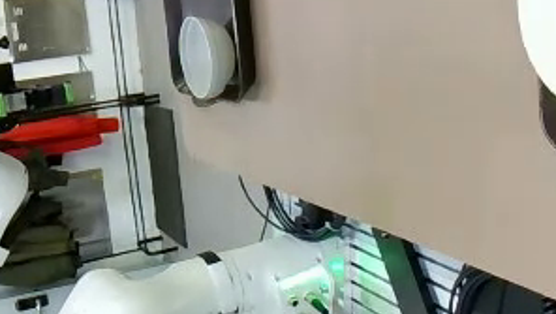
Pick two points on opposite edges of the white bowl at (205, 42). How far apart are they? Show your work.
Actual size ≈ 10.7 cm
Edge pixels: (207, 19), (207, 98)
Size in the image = 98 - 19 = 79 px
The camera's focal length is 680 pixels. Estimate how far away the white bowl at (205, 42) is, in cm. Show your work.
Distance from the camera = focal length × actual size / size in the image = 680 × 10.7 / 79 = 92.1 cm
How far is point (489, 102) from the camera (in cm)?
49.2
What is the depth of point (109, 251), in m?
4.528
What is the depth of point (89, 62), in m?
4.212
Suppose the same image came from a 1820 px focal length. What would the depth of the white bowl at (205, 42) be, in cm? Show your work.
Distance from the camera = focal length × actual size / size in the image = 1820 × 10.7 / 79 = 246.5 cm
